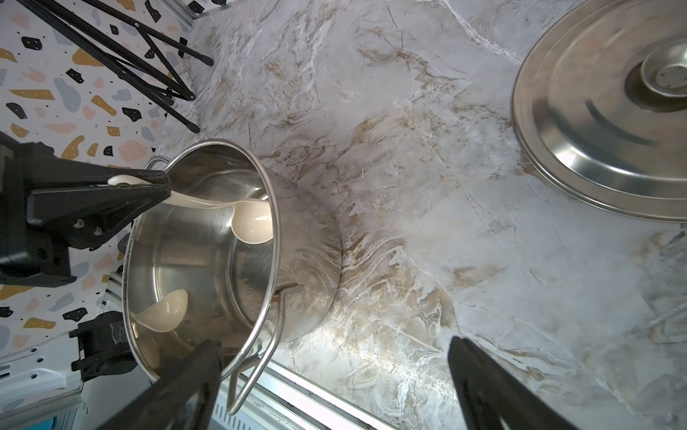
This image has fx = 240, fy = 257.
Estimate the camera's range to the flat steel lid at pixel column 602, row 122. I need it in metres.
About 0.260 m.

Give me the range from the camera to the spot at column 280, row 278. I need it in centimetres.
It's roughly 22.6 cm from the lens.

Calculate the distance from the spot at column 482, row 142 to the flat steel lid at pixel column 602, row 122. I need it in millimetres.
Roughly 112 mm in a straight line.

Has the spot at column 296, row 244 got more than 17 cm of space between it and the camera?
Yep

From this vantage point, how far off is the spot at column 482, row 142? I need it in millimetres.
Somewhere near 318 mm.

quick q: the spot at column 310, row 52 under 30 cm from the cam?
Nope

